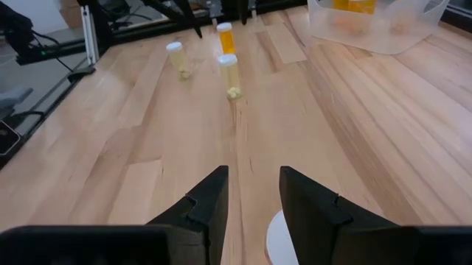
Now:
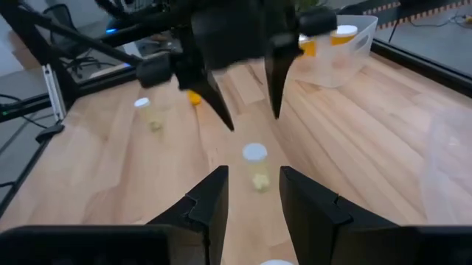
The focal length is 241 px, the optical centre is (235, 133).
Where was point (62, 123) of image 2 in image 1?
[94, 66]
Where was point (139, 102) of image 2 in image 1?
[172, 45]
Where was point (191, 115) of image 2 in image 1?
[223, 69]
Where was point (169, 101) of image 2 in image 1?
[203, 54]
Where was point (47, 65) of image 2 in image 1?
[85, 6]
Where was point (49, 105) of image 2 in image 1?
[84, 50]
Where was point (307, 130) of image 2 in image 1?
[352, 94]
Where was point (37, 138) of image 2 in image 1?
[69, 77]
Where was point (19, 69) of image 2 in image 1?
[64, 27]
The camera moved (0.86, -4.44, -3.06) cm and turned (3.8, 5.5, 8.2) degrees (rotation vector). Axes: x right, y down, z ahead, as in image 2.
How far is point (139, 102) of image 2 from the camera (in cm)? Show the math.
Match in image 1: (172, 45)
Lens distortion: small
Corrected for the turn = (172, 45) rotated by (-3.8, -5.5, -8.2) degrees = (137, 72)
Shift in y = 72 − 102 = -30 px
Pixels from centre = 72 − 133 = -61 px
Depth = (focal length × move down − pixels from centre × move ahead) / shift = (241 × (-4.44) − (-61) × (-3.06)) / (-30) = (-1070.04 − 186.66) / (-30) = -1256.7 / (-30) = 41.9 cm
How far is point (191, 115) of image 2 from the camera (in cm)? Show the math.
Match in image 1: (223, 69)
Lens distortion: small
Corrected for the turn = (223, 69) rotated by (-3.8, -5.5, -8.2) degrees = (192, 89)
Shift in y = 89 − 115 = -26 px
Pixels from centre = 89 − 133 = -44 px
Depth = (focal length × move down − pixels from centre × move ahead) / shift = (241 × (-4.44) − (-44) × (-3.06)) / (-26) = (-1070.04 − 134.64) / (-26) = -1204.68 / (-26) = 46.3 cm
